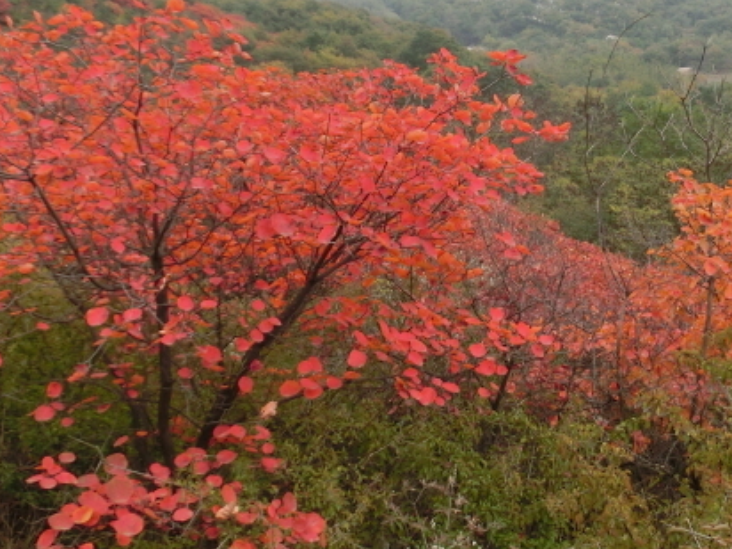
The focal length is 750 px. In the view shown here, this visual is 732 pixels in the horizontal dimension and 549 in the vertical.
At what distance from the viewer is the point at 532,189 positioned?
4928 millimetres

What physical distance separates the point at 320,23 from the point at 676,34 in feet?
143

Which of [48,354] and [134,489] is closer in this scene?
[134,489]

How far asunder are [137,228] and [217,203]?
1.38 feet

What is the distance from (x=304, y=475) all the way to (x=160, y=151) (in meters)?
2.09

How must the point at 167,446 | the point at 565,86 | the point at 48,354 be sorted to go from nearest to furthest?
the point at 167,446, the point at 48,354, the point at 565,86

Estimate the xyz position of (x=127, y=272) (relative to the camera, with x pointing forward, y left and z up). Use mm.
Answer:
(4419, 1203, 47)

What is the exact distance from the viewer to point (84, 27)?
5741 mm

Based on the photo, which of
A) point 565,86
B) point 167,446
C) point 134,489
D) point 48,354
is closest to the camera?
point 134,489

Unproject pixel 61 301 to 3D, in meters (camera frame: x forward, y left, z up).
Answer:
(5.75, 1.96, -0.12)

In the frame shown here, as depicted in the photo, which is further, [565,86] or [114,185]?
[565,86]

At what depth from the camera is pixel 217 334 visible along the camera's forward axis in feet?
15.8

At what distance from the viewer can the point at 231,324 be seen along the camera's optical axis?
5271 mm

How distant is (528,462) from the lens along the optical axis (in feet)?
16.9

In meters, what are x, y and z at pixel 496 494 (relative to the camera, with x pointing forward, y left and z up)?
(4.85, -0.86, -1.36)

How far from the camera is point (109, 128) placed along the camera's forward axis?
14.4 ft

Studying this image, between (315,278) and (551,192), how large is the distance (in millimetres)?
16527

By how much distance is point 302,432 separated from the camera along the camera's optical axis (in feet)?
17.7

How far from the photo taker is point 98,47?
5.59 meters

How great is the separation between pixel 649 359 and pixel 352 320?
99.9 inches

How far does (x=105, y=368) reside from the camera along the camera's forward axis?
532 centimetres

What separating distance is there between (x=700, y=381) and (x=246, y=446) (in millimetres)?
3096
